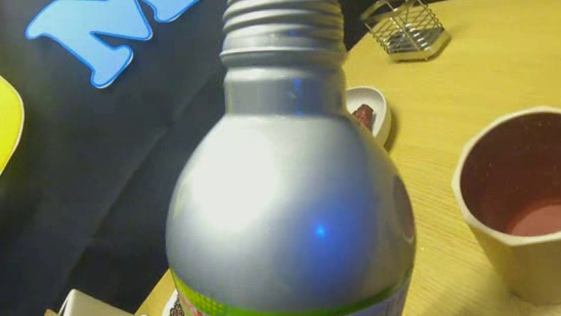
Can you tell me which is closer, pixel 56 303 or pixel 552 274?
pixel 552 274

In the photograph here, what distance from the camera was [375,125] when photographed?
41.2 centimetres

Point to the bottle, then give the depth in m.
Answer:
(290, 236), 0.065 m

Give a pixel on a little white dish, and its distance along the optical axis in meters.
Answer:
(370, 111), 0.448 meters

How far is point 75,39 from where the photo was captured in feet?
1.890

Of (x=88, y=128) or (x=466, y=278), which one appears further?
(x=88, y=128)

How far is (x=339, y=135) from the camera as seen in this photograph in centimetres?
7.7

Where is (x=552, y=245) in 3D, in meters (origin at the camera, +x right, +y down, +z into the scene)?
(0.117, 0.037, 0.104)

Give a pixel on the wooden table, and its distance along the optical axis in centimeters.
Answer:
(556,62), 28.9 centimeters

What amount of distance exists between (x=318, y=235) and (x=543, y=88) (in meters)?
0.371

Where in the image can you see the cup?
[541, 205]

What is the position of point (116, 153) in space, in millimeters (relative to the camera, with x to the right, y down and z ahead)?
(-330, -21, 622)

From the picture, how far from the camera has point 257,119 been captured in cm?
7.8

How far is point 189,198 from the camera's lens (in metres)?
0.076

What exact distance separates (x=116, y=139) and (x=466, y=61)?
0.635 meters

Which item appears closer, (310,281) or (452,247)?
(310,281)

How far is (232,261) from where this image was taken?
66 millimetres

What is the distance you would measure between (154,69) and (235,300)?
0.683m

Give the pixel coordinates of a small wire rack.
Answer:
[406,29]

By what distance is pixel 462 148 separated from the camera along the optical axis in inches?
12.13

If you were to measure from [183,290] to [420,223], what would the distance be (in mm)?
253

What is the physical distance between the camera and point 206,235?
6.9 cm
